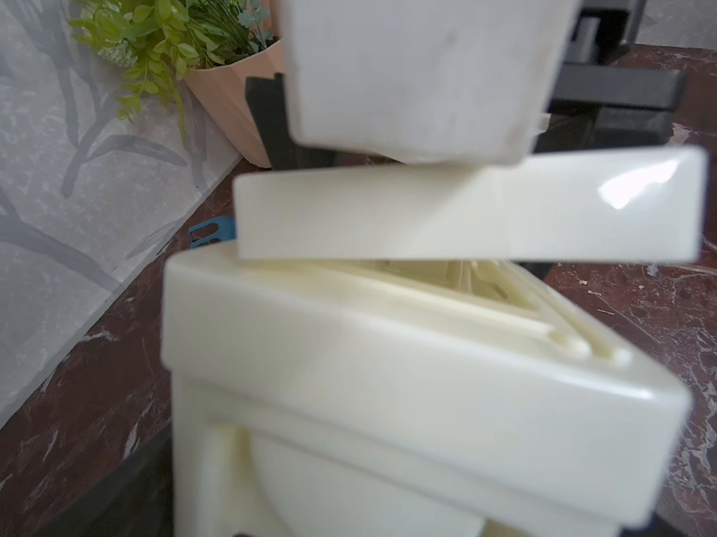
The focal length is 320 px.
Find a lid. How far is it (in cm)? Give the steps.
Location: (470, 206)
Endpoints: (234, 205), (704, 205)
Size in pixels = 704 - 234 = 470 px
Real size ~ 7.6 cm
Distance from the camera = focal length * real size / size in pixels = 320 * 7.6 / 470 = 5.2 cm
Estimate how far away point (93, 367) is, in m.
0.424
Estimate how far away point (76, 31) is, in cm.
38.1
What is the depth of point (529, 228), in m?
0.052
